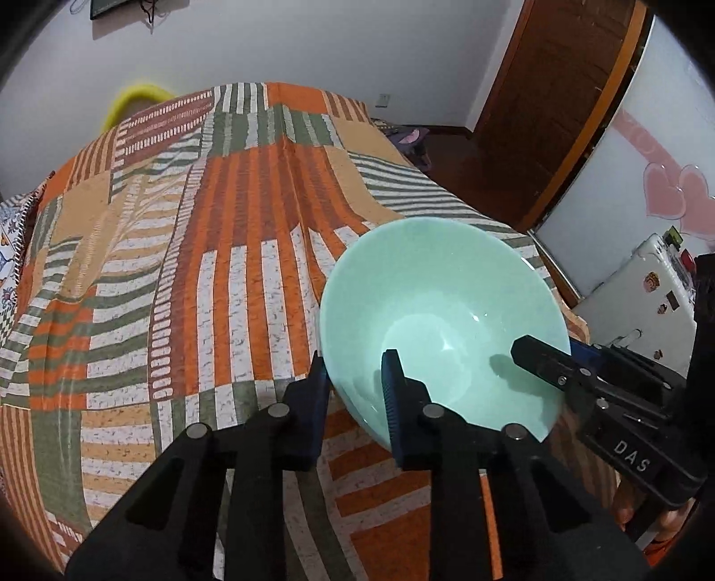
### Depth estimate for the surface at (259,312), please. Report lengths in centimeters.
about 15.3 cm

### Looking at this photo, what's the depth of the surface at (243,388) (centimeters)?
about 12.6 cm

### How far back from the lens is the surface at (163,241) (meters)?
about 0.194 m

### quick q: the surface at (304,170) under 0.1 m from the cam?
no

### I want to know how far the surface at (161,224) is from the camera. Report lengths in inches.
about 8.2 in

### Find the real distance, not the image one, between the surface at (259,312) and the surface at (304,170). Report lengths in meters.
about 0.176 m

